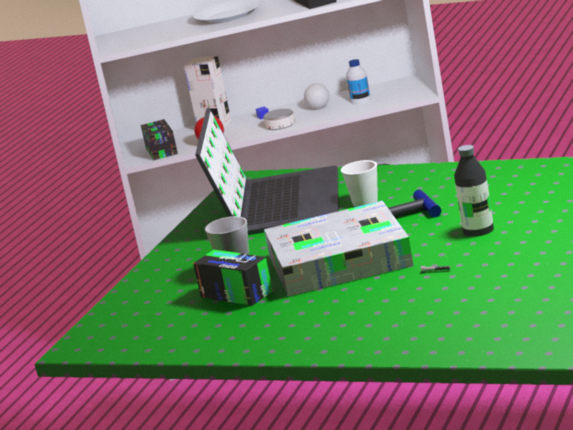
Would you say the box at pixel (233, 277) sits under 2.1 m away from the camera?
A) No B) Yes
=> A)
How far is the bottle at pixel (473, 194) from where the picture was taken?
A) 3.08 m B) 1.83 m
=> A)
More than 1 m between the camera and the bolt at pixel (425, 269)?
A) No B) Yes
=> B)
Find the depth of the spot at pixel (374, 261).
A) 3.02 m B) 5.09 m C) 1.06 m D) 1.79 m
=> A)
